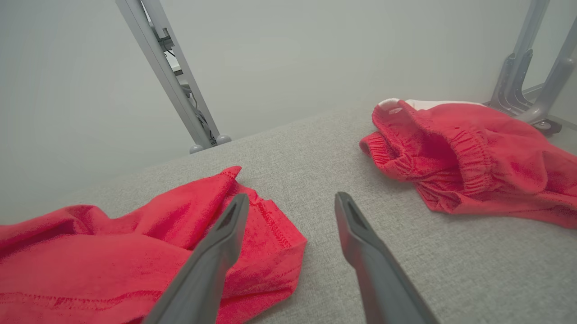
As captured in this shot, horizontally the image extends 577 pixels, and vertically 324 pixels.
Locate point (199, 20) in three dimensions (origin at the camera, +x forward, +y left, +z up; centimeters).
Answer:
(45.0, 18.0, 29.1)

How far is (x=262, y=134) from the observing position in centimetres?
30.1

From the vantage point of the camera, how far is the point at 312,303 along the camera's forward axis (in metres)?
0.119

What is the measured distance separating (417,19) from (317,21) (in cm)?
25.4

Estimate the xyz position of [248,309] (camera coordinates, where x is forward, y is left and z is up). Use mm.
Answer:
(113, 20, -76)

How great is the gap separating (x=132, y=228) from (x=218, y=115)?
0.446 meters

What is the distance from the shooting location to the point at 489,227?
0.131m

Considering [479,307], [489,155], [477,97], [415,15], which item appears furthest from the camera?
[477,97]

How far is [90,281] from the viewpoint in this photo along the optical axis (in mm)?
118

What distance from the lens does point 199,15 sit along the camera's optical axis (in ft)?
1.462

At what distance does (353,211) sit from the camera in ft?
0.289

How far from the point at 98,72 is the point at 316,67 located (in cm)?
47.9

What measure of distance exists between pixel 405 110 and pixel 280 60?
415 millimetres

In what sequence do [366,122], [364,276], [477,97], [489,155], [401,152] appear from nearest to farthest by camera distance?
1. [364,276]
2. [489,155]
3. [401,152]
4. [366,122]
5. [477,97]

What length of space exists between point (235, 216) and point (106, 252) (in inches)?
4.04

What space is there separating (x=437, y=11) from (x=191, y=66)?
0.601 m

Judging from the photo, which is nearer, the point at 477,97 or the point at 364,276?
the point at 364,276

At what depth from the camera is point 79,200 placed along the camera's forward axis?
27.5 cm

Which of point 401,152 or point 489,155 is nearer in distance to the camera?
point 489,155

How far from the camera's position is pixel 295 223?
16.2 cm

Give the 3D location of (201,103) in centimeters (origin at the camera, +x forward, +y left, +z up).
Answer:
(54.7, 21.1, 14.2)

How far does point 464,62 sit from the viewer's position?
0.617 m

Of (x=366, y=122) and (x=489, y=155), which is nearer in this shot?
(x=489, y=155)
